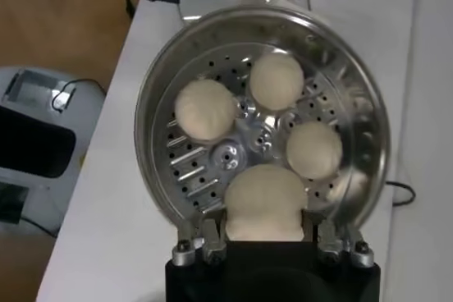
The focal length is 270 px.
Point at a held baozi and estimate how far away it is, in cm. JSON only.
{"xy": [264, 201], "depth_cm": 23.1}
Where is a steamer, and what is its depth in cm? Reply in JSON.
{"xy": [150, 123], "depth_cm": 31.1}
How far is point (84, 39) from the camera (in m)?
1.228
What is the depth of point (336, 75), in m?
0.361
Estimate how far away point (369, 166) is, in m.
0.325
